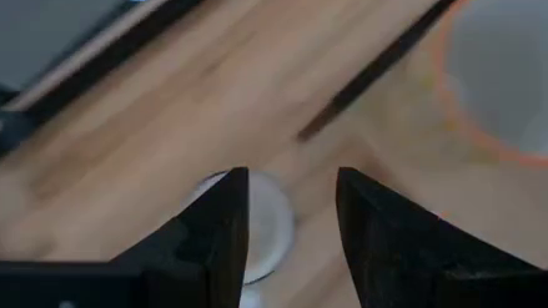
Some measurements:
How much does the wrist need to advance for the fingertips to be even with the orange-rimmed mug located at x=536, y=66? 8.0 centimeters
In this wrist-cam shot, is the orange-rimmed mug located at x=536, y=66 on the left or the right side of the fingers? right
